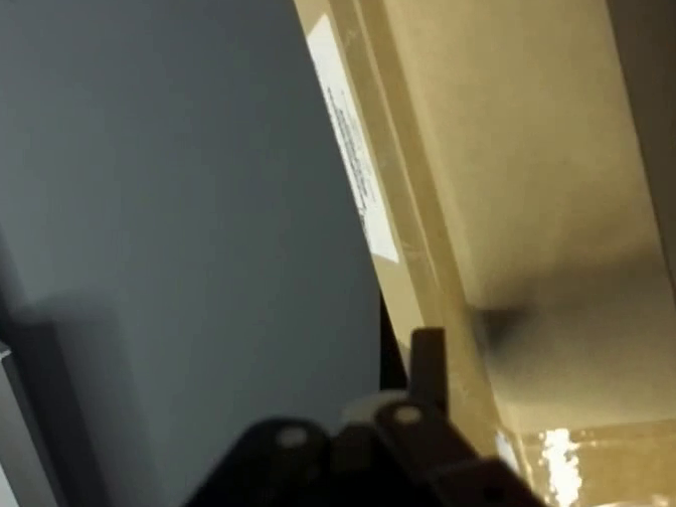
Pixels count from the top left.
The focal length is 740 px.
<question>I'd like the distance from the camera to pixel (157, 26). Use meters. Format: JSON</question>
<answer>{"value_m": 1.277}</answer>
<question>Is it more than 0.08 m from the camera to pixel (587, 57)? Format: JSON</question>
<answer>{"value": true}</answer>
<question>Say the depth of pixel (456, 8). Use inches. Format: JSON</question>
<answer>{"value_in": 6.1}</answer>
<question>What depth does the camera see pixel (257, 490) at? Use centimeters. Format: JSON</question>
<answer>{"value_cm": 10.3}</answer>
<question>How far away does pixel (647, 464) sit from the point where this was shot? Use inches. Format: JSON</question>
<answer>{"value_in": 6.4}</answer>
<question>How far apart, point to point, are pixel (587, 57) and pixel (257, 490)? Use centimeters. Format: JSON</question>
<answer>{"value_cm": 10.8}</answer>
